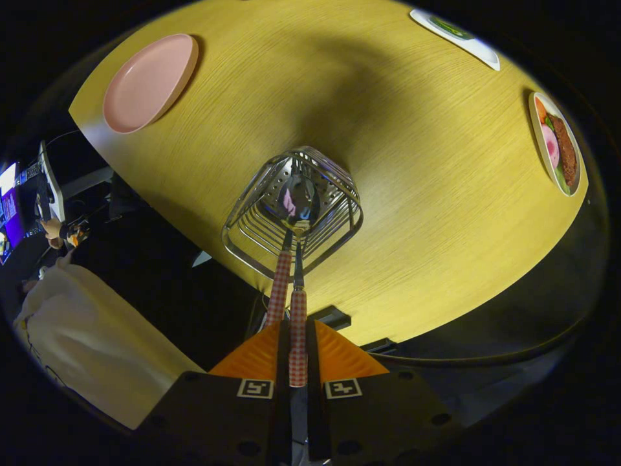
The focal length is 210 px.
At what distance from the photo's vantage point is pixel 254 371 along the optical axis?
0.246 feet

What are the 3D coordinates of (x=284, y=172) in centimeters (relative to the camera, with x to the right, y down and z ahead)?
(-2.4, -6.8, 19.8)

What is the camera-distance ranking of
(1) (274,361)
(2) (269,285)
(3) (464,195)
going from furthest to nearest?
(2) (269,285)
(3) (464,195)
(1) (274,361)

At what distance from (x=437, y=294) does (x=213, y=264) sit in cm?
36.9

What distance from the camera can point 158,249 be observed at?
0.276m

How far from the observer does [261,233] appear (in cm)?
26.3

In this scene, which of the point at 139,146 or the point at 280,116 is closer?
the point at 280,116

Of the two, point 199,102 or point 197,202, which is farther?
point 197,202

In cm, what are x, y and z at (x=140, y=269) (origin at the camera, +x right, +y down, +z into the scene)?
(-25.0, 5.9, 23.3)

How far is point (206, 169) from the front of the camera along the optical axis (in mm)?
226

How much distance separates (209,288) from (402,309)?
1.031 feet

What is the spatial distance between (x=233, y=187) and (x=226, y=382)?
22.7 centimetres

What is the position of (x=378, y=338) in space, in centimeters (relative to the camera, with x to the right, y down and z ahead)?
(13.8, 23.6, 35.6)

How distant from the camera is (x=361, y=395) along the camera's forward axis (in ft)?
0.172

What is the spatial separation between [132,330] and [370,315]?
35.7cm

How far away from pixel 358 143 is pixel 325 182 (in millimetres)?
58

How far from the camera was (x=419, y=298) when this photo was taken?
0.286m

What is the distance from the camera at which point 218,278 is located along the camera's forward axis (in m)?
0.317

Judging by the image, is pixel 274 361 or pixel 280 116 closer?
pixel 274 361

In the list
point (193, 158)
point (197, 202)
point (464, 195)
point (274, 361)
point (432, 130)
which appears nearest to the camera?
point (274, 361)

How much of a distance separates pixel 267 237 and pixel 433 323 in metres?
0.350

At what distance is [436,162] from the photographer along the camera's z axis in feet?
0.600

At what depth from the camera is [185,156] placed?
21.9cm
